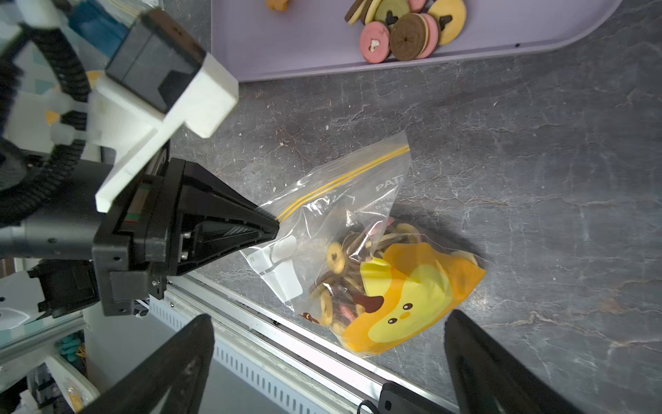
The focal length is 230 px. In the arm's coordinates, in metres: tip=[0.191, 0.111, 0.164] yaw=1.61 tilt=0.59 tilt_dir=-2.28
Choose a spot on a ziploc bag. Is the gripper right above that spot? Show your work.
Ziploc bag: pixel (364, 273)
Where the gripper would land: (372, 272)
Gap right in the image ≈ -0.005 m
Gap up in the image ≈ -0.002 m
Image right, in the arm's axes = (cos(yaw), sin(yaw)) = (cos(1.61), sin(1.61)) = (-0.039, 0.999)
Image up, in the arm's axes = (-sin(yaw), cos(yaw)) = (-0.999, -0.039)
Move = gap right · image right + gap up · image up = -0.005 · (-0.039, 0.999) + (-0.002) · (-0.999, -0.039) = (0.002, -0.005) m
Goal = tip + move = (0.191, 0.111) + (0.002, -0.005) = (0.193, 0.106) m
Distance to move = √(0.002² + (-0.005)²) = 0.005 m
Lined up (within 0.02 m)? 0.005 < 0.02, so yes
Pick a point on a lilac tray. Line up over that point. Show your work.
Lilac tray: pixel (267, 43)
Where the gripper would land: (372, 272)
Gap right in the image ≈ -0.154 m
Gap up in the image ≈ 0.212 m
Image right, in the arm's axes = (cos(yaw), sin(yaw)) = (cos(1.61), sin(1.61)) = (-0.039, 0.999)
Image up, in the arm's axes = (-sin(yaw), cos(yaw)) = (-0.999, -0.039)
Move = gap right · image right + gap up · image up = -0.154 · (-0.039, 0.999) + 0.212 · (-0.999, -0.039) = (-0.206, -0.162) m
Goal = tip + move = (0.191, 0.111) + (-0.206, -0.162) = (-0.015, -0.051) m
Distance to move = √((-0.206)² + (-0.162)²) = 0.262 m
Lined up before the move (within 0.02 m)? 0.262 ≥ 0.02, so no
